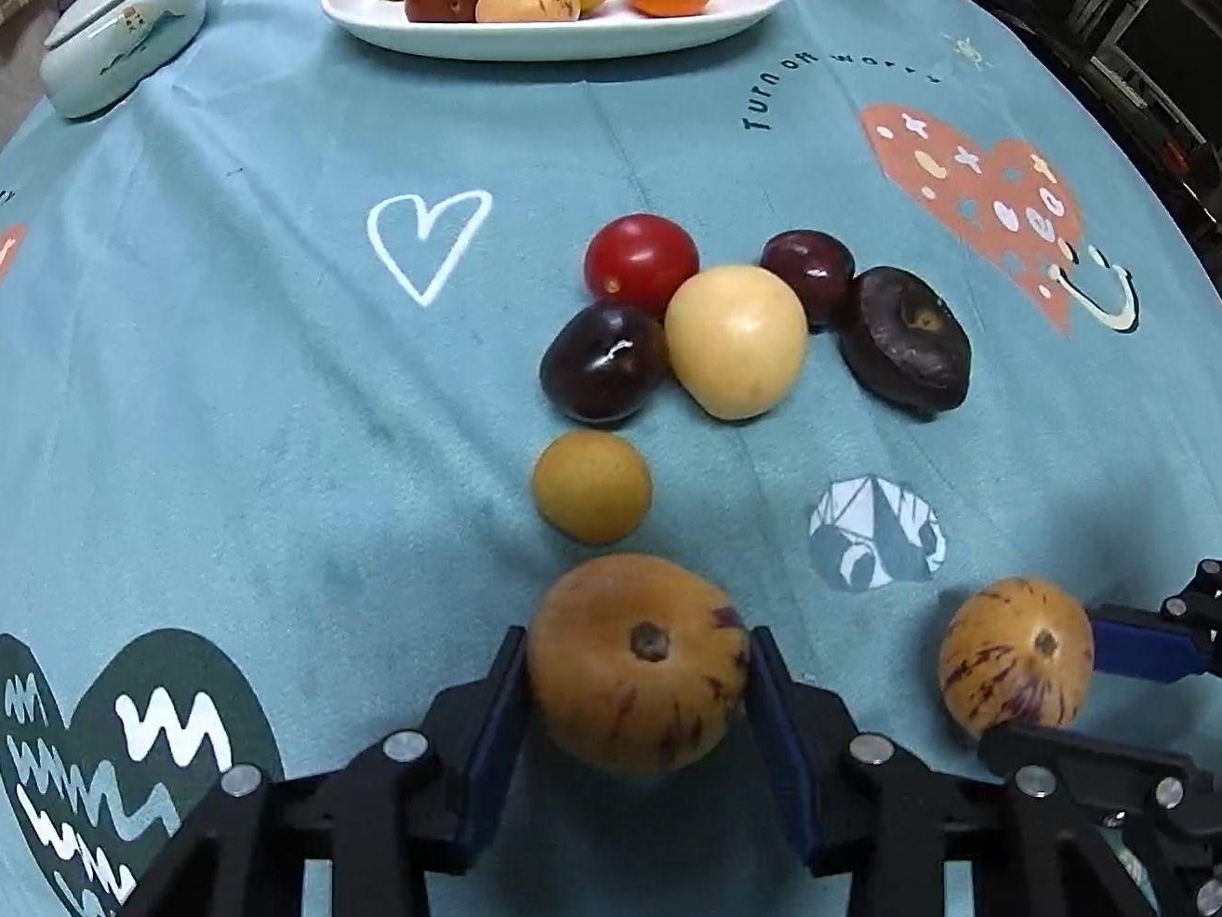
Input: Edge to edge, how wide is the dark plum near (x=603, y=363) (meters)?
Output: 0.027
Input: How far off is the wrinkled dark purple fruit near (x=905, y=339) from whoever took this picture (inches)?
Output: 5.8
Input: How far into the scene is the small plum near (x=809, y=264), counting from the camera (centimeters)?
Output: 15.0
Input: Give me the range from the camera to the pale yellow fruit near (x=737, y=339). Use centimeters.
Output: 12.9
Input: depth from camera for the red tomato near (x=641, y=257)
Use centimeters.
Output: 14.0
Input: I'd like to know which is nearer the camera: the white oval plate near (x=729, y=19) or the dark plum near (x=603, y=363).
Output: dark plum
